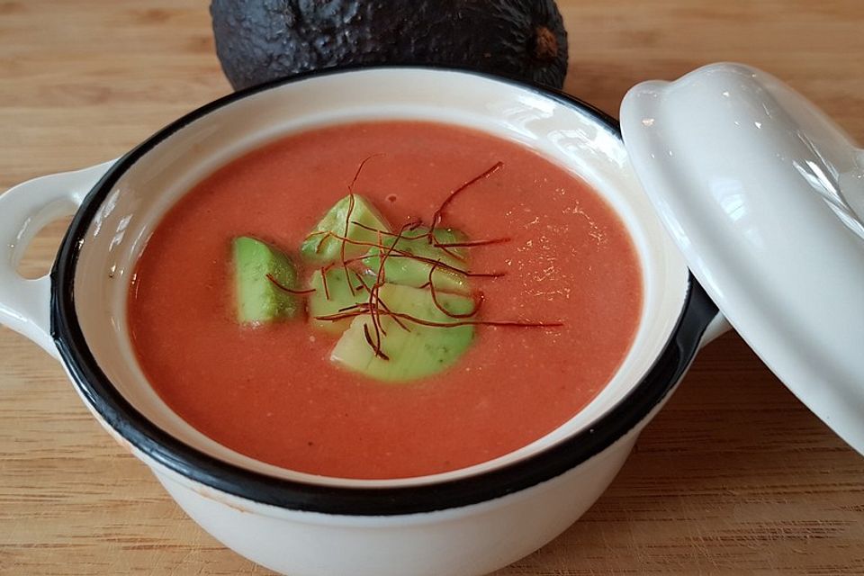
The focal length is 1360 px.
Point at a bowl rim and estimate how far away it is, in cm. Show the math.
Pixel: (329, 493)
Edge pixels: (55, 336), (662, 399)
Apparent span = √((662 - 55)² + (399 - 336)²) = 610 px
Physical span ≈ 12.4 cm
Depth = focal length · physical span / apparent span = 1360 · 12.4 / 610 = 27.6 cm
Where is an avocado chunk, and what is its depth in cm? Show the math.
Pixel: (406, 343)
Edge pixels: (330, 359), (472, 309)
Apparent span = √((472 - 330)² + (359 - 309)²) = 151 px
Physical span ≈ 3.5 cm
Depth = focal length · physical span / apparent span = 1360 · 3.5 / 151 = 31.5 cm
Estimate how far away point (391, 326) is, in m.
0.32
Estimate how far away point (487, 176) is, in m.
0.37
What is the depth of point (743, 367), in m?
0.35
